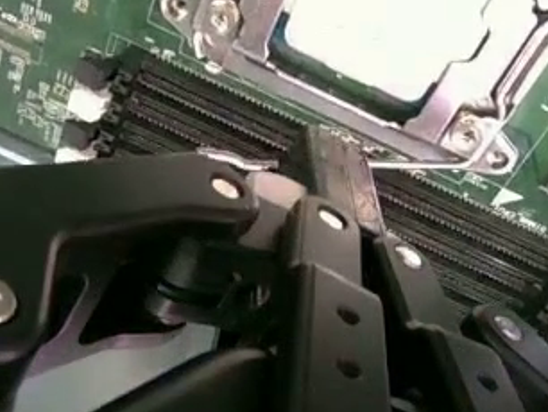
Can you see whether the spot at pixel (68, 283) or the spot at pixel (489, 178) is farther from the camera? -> the spot at pixel (489, 178)
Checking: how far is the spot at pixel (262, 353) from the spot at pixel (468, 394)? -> 2.6 cm
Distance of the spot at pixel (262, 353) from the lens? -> 8.8 cm
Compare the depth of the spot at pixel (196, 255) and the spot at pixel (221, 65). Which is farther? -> the spot at pixel (221, 65)
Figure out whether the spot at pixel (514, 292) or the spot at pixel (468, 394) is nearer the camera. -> the spot at pixel (468, 394)
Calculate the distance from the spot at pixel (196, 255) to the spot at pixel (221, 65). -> 9.5 cm
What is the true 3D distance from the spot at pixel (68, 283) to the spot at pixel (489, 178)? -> 13.6 cm
